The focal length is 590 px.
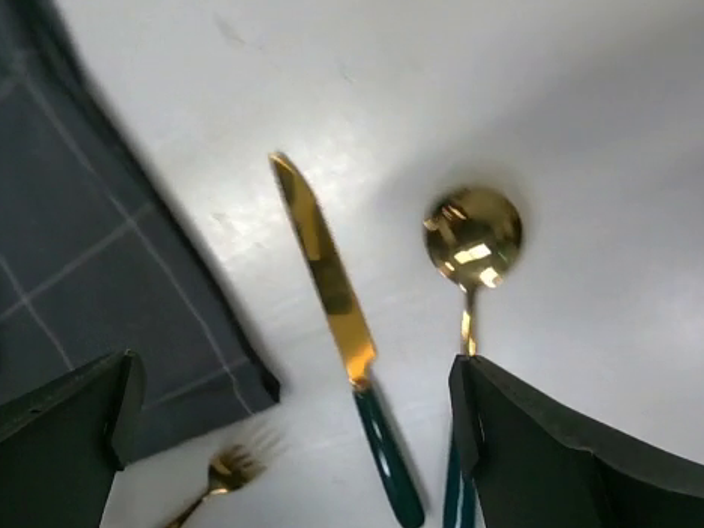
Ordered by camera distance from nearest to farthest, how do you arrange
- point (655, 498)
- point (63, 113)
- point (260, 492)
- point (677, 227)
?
point (655, 498), point (677, 227), point (63, 113), point (260, 492)

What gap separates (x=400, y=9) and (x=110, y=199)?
161 mm

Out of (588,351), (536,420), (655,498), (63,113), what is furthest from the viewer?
(63,113)

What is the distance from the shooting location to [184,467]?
0.329m

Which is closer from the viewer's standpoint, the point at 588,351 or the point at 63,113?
the point at 588,351

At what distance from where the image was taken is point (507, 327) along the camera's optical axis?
26.1 cm

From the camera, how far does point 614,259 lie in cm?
24.2

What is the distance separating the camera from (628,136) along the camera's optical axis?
0.750ft

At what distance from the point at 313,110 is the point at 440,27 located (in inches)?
2.37

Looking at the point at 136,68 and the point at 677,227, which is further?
the point at 136,68

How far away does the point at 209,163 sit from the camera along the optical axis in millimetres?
272

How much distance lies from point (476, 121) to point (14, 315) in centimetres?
27.0

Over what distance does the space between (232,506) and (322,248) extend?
0.166 metres

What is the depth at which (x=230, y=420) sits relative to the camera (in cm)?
30.0

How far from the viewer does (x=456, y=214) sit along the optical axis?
0.771ft

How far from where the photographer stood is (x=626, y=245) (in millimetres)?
240

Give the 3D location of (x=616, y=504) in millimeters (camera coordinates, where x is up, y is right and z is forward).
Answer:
(-30, 33, 74)

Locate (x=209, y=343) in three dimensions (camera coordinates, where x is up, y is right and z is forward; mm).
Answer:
(-40, -72, 294)

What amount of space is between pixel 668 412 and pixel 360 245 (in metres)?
0.150

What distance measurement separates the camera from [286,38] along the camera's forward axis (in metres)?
0.248

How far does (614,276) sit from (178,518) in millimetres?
274

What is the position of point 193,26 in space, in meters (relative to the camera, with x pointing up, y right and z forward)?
(0.103, -0.069, 0.256)

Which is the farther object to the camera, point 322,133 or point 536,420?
point 322,133
